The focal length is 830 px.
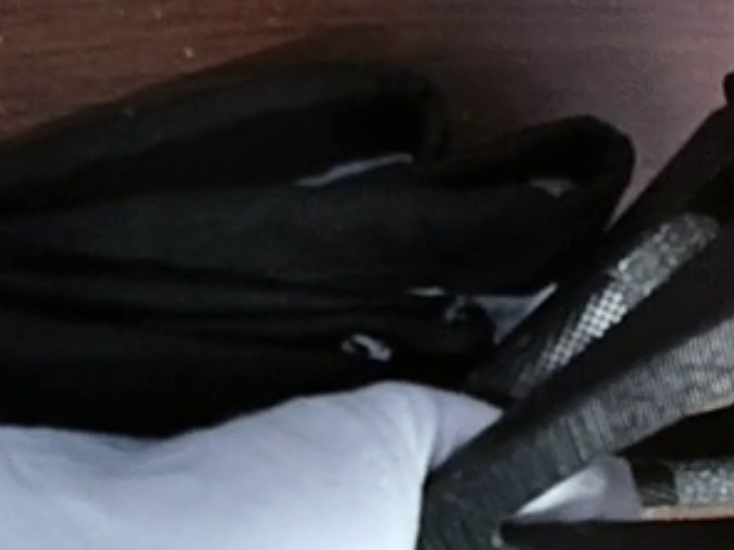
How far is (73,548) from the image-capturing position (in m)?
0.074

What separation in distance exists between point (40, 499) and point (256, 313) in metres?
0.042

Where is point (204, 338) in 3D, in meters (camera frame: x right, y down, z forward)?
(-0.021, 0.008, 0.104)

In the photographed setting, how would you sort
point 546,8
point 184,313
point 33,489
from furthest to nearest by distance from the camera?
point 546,8, point 184,313, point 33,489

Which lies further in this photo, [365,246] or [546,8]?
[546,8]

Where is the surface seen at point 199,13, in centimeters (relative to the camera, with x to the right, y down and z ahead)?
(-2.4, -3.9, 11.9)

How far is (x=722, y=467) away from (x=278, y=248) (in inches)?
2.78

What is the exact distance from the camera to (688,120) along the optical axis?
0.587 ft

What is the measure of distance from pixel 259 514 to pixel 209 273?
35 mm

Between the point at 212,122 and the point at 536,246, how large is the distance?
0.049 meters

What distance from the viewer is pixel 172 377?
100mm

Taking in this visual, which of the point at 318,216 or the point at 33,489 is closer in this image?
the point at 33,489

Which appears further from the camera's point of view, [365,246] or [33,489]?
[365,246]

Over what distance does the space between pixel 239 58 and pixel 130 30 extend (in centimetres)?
1.7

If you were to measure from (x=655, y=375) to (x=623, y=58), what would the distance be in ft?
0.318

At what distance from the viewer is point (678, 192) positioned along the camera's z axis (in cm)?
11.1

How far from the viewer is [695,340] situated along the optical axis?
8.7 centimetres

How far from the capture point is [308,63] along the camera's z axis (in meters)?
0.129

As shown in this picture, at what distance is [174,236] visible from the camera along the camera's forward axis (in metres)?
0.106

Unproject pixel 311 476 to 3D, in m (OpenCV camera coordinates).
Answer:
(-0.006, 0.023, 0.093)

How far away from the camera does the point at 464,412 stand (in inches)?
4.37

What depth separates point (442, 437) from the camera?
10.8cm

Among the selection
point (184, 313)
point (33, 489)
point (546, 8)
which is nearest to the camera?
point (33, 489)
